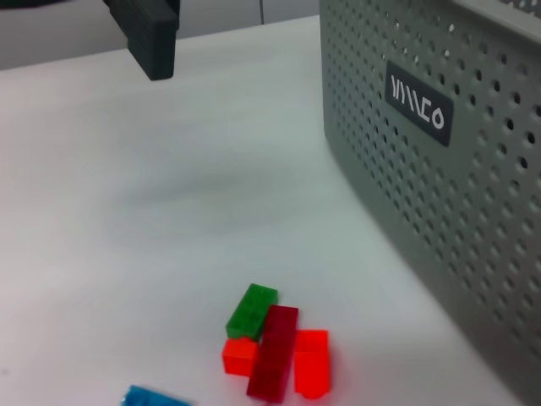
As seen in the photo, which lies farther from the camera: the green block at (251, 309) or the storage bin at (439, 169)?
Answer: green block
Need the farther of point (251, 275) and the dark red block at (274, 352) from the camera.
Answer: point (251, 275)
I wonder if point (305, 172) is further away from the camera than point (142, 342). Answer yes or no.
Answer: Yes.
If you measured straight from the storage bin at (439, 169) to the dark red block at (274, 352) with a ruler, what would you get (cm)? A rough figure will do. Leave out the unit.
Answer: 12
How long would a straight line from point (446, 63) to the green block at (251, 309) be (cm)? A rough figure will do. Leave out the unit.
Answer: 15
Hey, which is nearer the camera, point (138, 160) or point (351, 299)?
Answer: point (351, 299)
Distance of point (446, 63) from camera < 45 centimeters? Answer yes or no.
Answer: Yes.
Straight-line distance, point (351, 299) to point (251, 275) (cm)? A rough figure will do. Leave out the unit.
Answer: 6
